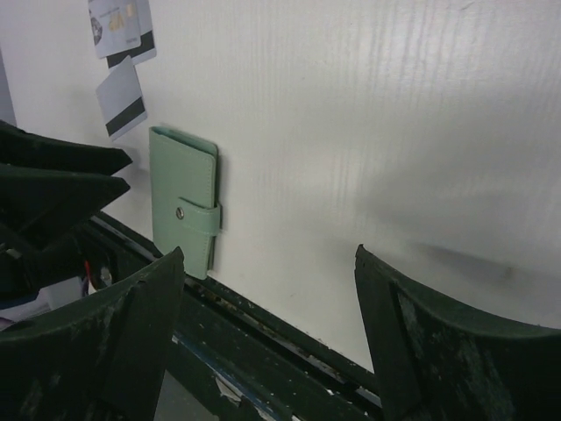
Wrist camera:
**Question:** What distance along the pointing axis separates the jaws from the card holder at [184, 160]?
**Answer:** Approximately 10.8 cm.

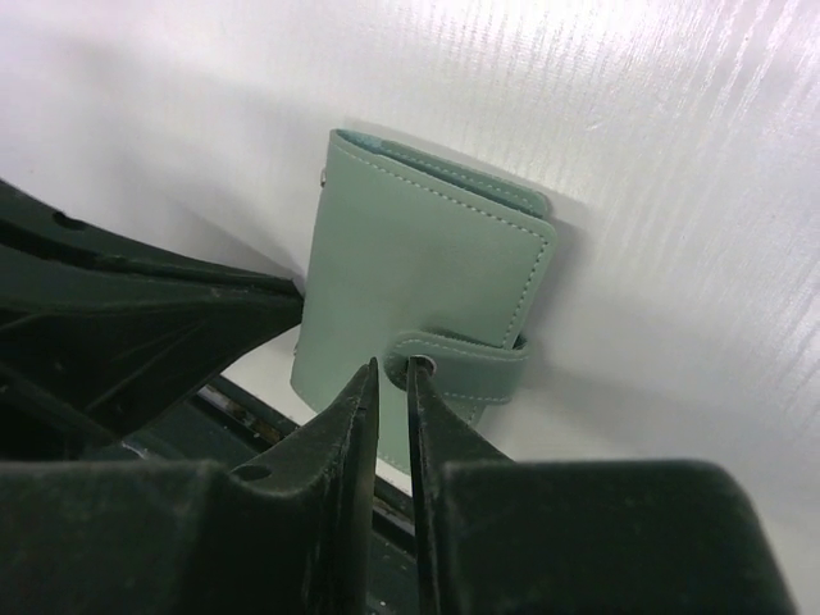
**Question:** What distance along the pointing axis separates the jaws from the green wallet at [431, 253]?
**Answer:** Approximately 2.6 cm.

